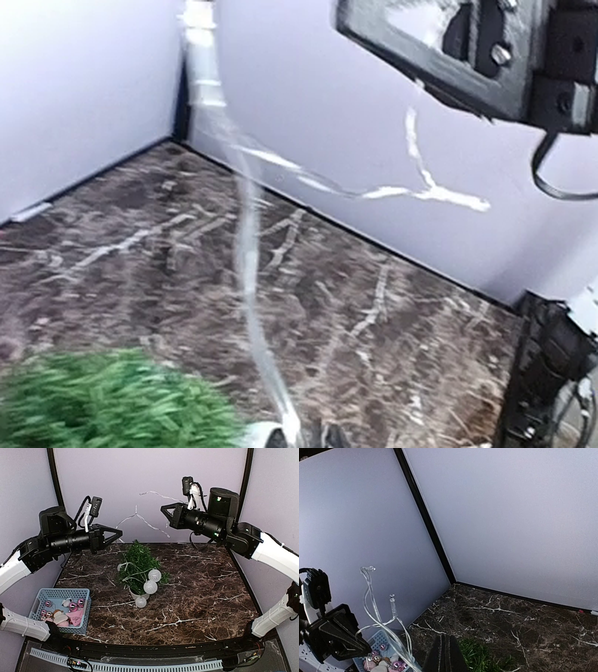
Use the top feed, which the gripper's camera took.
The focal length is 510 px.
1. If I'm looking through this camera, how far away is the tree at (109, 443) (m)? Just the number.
0.201
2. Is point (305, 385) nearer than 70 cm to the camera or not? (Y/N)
Y.
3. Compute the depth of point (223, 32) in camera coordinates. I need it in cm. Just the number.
87.5
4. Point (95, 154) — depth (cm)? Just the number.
81.7
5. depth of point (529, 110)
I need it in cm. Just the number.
18.0
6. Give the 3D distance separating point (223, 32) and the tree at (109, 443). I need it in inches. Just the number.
31.9
